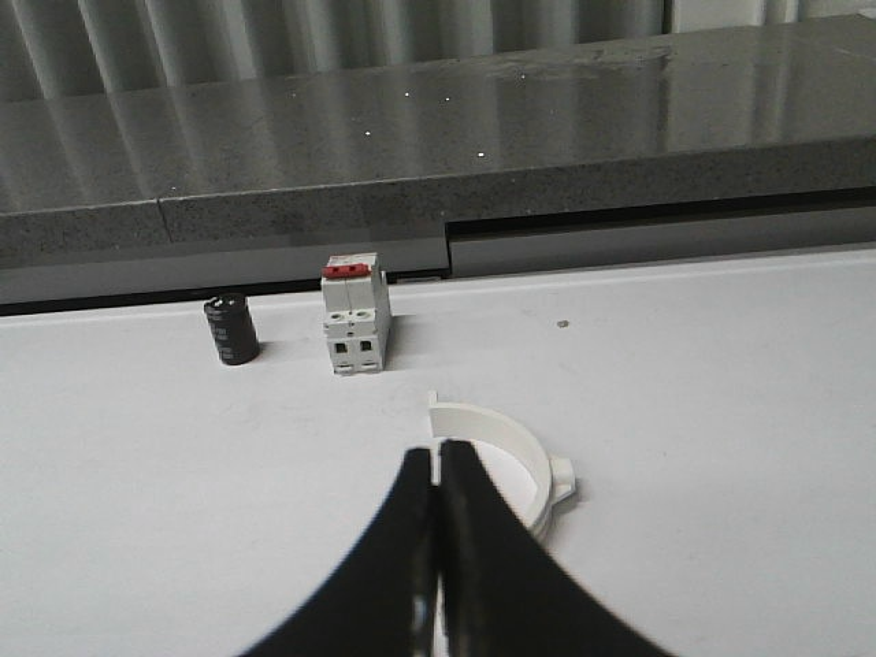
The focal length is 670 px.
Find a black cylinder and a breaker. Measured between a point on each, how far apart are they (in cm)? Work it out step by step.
Black cylinder: pixel (226, 311), depth ≈ 48.4 cm
Breaker: pixel (353, 281), depth ≈ 45.6 cm
Difference in the image plane ≈ 9.6 cm
Depth difference = 48.4 - 45.6 = 2.8 cm
Distance = sqrt(difference in the image plane^2 + depth difference^2) = sqrt(9.6^2 + 2.8^2) = 10.0 cm
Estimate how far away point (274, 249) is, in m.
0.58
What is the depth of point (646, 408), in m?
0.41
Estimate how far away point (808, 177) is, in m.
0.52
